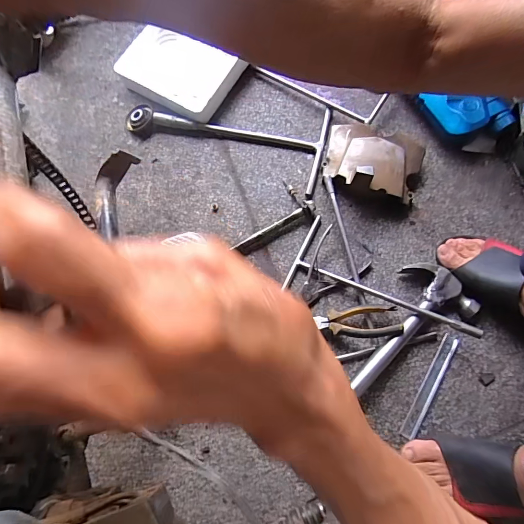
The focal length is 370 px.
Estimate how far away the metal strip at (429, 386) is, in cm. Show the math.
Endpoints: (454, 336), (405, 439)
Physical size ≈ 17.1 cm
Size in the image = sqrt((454 - 405)^2 + (439 - 336)^2) = 114 px
Distance from the camera = focal length * physical size / size in the image = 370 * 17.1 / 114 = 55.5 cm
